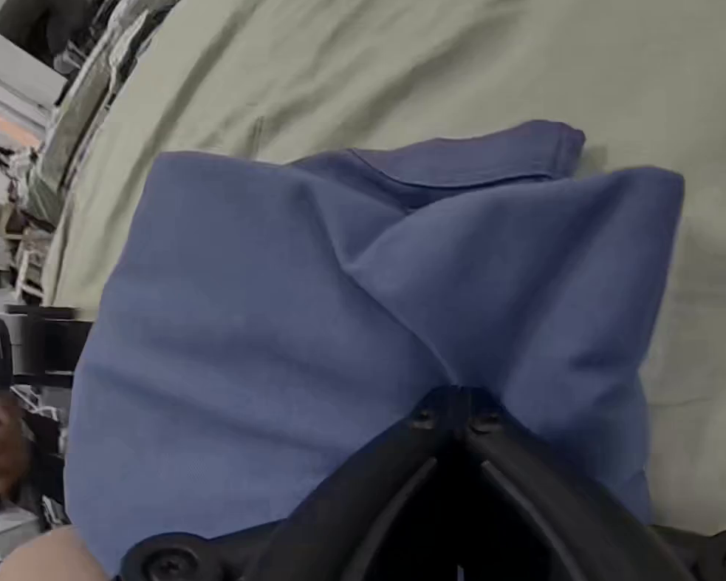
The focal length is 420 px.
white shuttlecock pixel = not in view
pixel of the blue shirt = column 365, row 324
